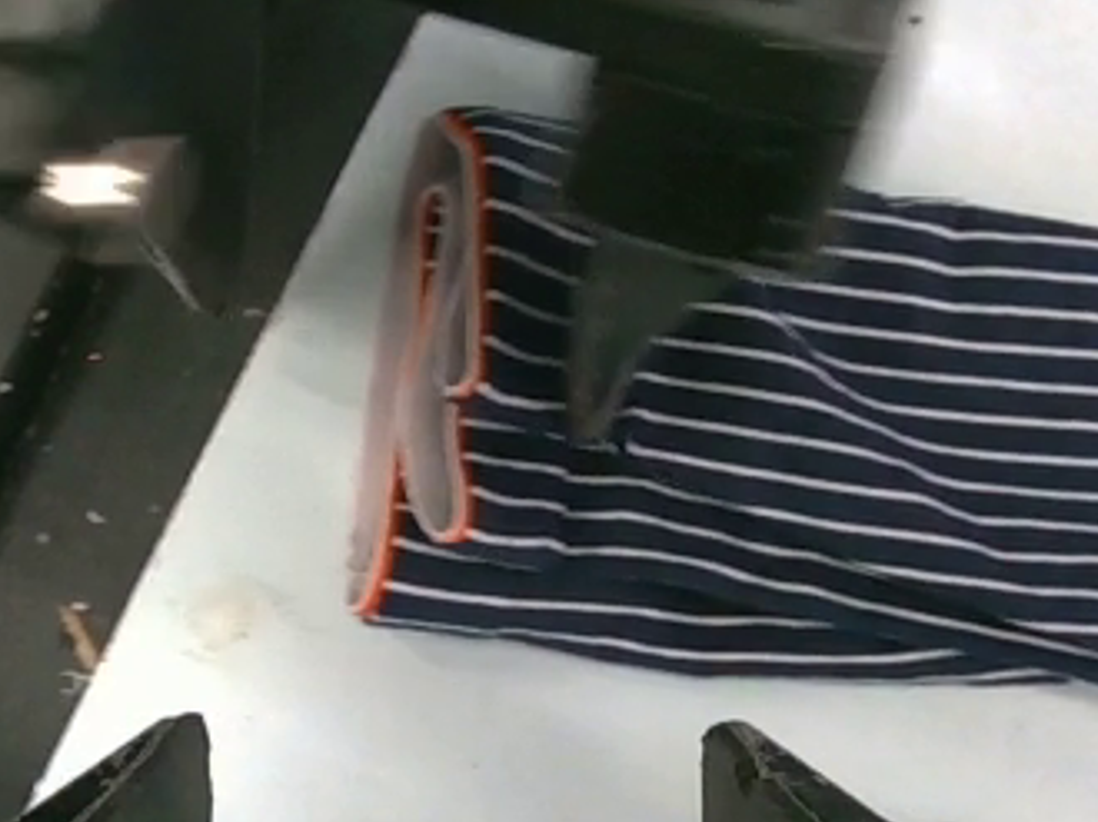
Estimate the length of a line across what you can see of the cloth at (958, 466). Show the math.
Physical size ≈ 8.5 cm
Opposite edges: (926, 679), (998, 215)
Size in the image = √((998 - 926)² + (679 - 215)²) = 470 px
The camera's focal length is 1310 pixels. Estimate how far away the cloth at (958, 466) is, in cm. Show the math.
Distance = focal length · physical size / size in the image = 1310 · 8.5 / 470 = 23.7 cm
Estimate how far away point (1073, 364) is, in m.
0.24
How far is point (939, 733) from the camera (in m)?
0.25
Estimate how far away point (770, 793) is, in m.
0.12
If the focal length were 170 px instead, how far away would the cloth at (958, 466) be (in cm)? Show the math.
Distance = focal length · physical size / size in the image = 170 · 8.5 / 470 = 3.1 cm
